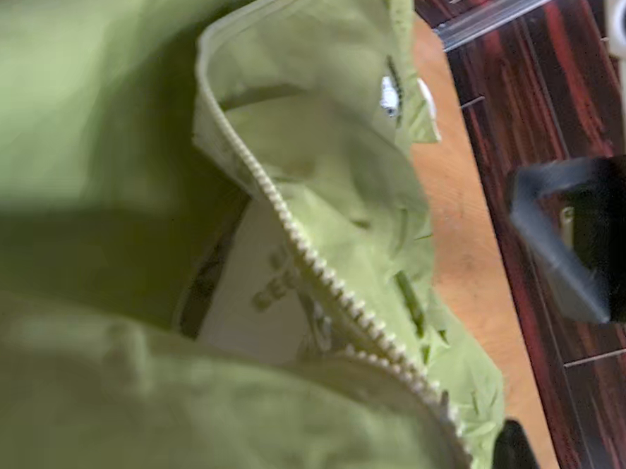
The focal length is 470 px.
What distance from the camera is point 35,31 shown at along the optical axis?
7.28 inches

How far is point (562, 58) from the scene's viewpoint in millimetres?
706

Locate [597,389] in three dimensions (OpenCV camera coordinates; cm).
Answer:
(42.4, 22.5, 65.4)

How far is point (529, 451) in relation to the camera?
0.09 metres

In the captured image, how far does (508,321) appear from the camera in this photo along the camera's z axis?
649 mm

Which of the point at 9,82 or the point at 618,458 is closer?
the point at 9,82

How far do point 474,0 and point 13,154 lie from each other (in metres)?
0.77

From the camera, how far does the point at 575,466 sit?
0.67 m

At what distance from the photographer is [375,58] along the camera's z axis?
36.2 cm

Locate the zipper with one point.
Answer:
[327, 279]

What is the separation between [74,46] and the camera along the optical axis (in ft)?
0.64

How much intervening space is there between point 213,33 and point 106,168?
0.286 feet

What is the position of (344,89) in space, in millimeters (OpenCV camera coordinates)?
(24, -99, 348)

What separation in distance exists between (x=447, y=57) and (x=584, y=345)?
53.6 cm

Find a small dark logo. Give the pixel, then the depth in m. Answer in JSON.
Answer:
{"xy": [391, 98], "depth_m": 0.393}

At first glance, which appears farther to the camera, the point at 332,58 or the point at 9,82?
the point at 332,58

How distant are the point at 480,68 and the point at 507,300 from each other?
40.1cm

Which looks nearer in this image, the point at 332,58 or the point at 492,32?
the point at 332,58

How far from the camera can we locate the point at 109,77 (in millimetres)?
216
